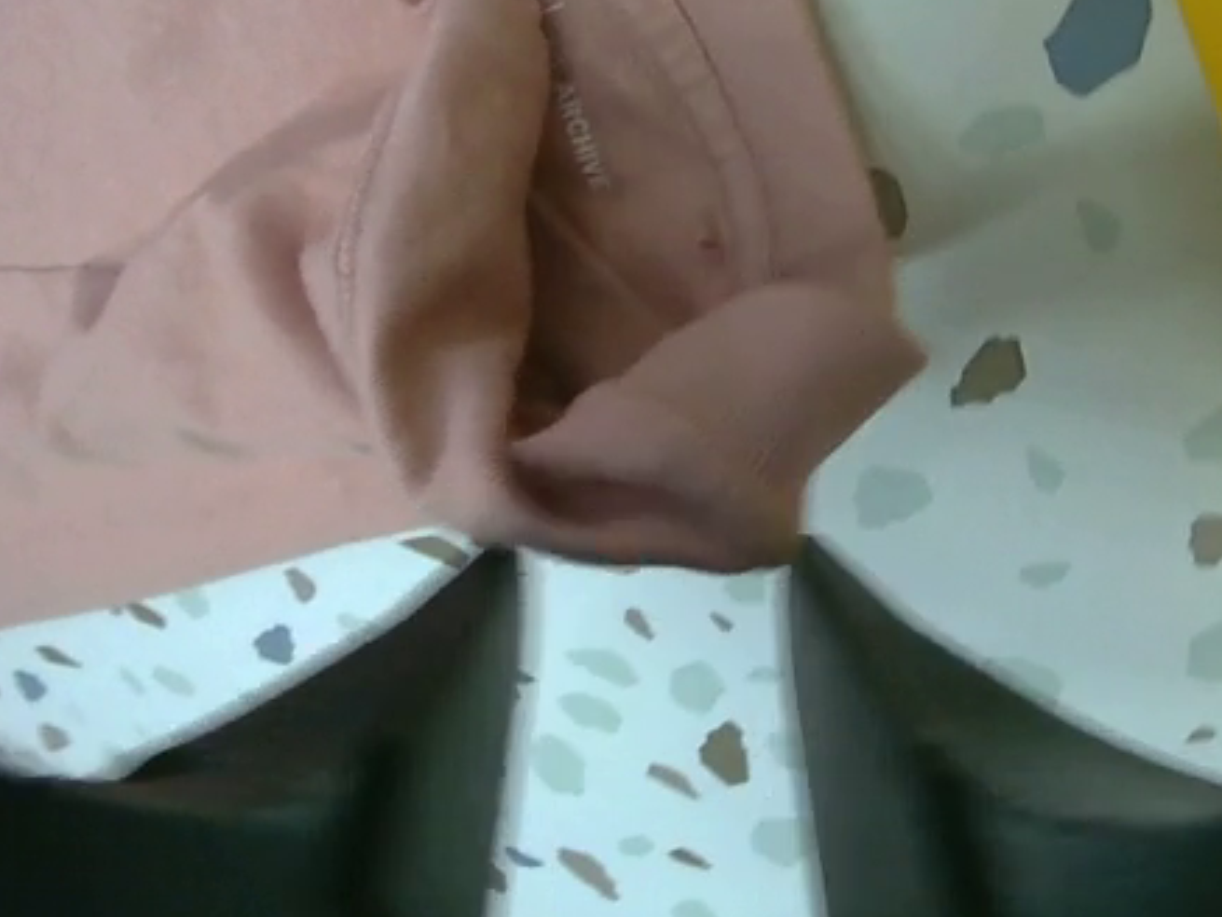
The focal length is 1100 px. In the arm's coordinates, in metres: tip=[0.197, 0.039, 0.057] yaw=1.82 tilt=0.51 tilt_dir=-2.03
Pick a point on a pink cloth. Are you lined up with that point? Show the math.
Pink cloth: at (295, 143)
Going straight down, the gripper lands at: (769, 379)
Error right in the image ≈ -0.085 m
Error up in the image ≈ 0.033 m
Image right, in the arm's axes = (cos(yaw), sin(yaw)) = (cos(1.82), sin(1.82)) = (-0.247, 0.969)
Image up, in the arm's axes = (-sin(yaw), cos(yaw)) = (-0.969, -0.247)
Move = error right * image right + error up * image up = -0.085 * (-0.247, 0.969) + 0.033 * (-0.969, -0.247) = (-0.011, -0.091) m
New position = tip + move = (0.197, 0.039) + (-0.011, -0.091) = (0.186, -0.052) m
Distance to move = sqrt((-0.011)^2 + (-0.091)^2) = 0.092 m
Lined up (within 0.02 m)? 0.092 >= 0.02, so no
